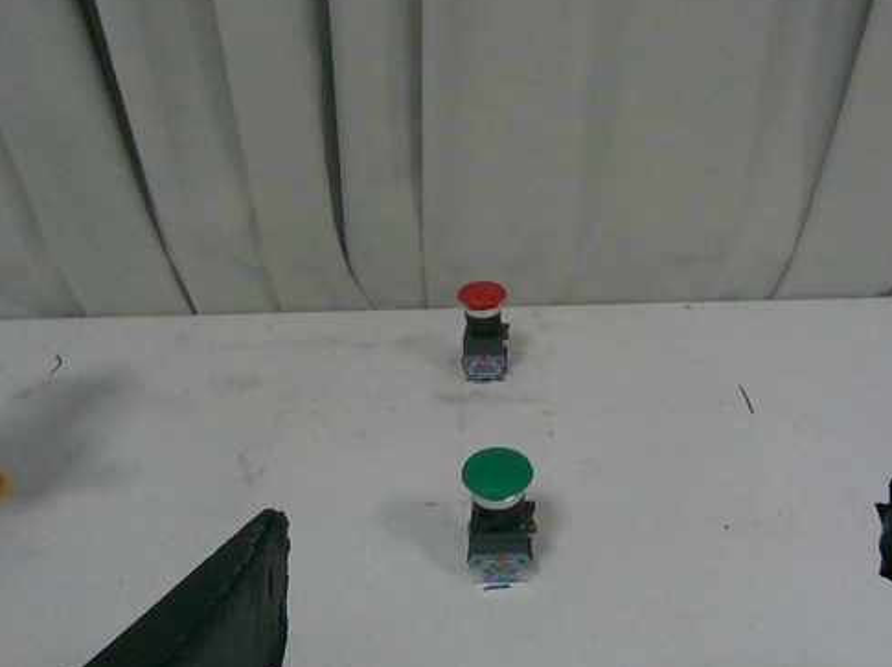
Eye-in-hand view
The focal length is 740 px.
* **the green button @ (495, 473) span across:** 1.4 inches
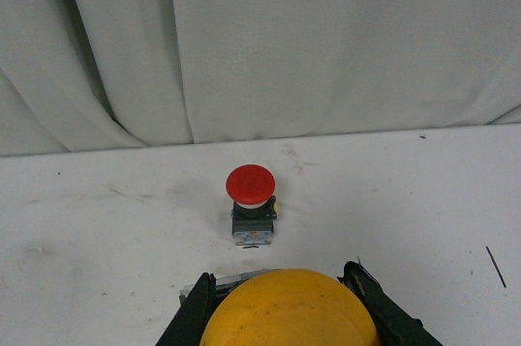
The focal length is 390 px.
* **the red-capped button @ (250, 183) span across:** 1.5 inches
